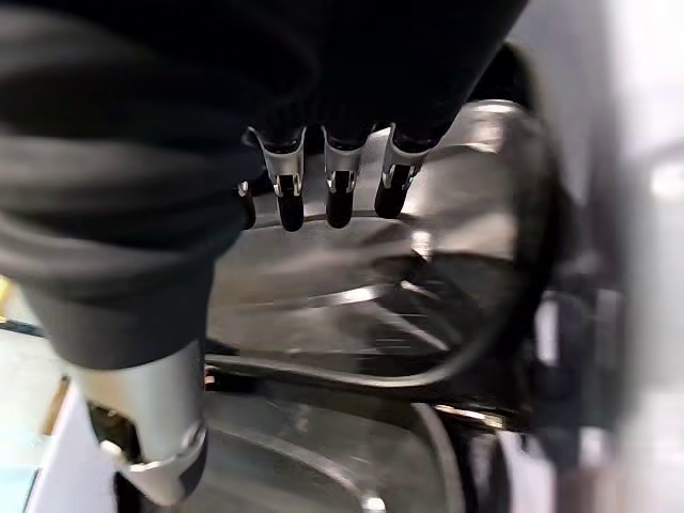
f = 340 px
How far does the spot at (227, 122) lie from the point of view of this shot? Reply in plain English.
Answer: 5.6 centimetres from the camera.
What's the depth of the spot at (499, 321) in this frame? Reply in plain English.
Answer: Close to 18.0 centimetres.
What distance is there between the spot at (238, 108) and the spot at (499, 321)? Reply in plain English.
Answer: They're about 17.2 centimetres apart.
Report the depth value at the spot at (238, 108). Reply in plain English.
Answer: Estimated at 5.6 centimetres.
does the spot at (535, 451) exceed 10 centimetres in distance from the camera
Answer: Yes.
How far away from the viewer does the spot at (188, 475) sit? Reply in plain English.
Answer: Close to 9.1 centimetres.
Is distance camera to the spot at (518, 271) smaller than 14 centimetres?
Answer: No.
